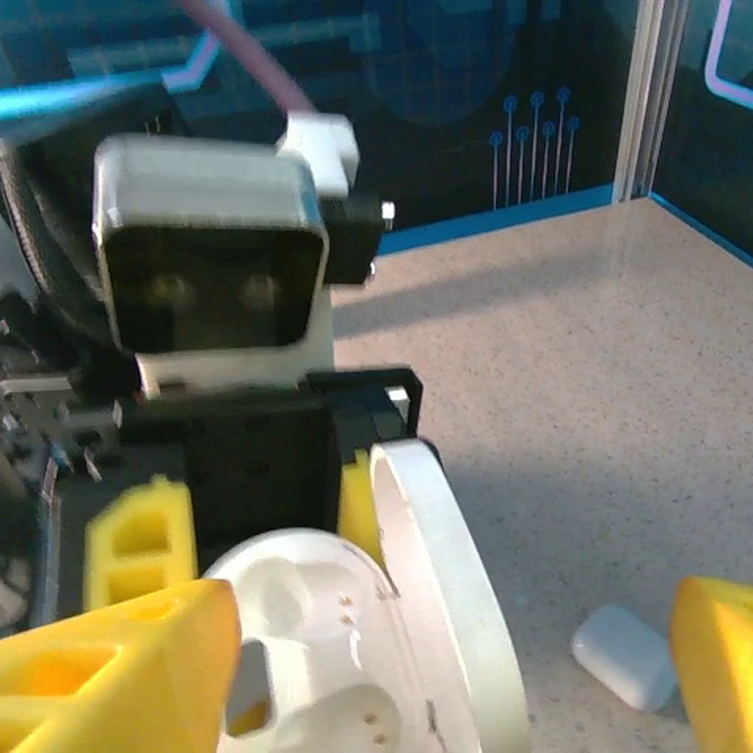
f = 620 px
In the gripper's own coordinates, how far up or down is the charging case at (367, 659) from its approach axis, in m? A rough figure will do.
0.02 down
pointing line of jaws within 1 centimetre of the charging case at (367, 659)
Nope
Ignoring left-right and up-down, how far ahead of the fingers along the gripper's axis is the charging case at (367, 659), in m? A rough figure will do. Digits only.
0.01
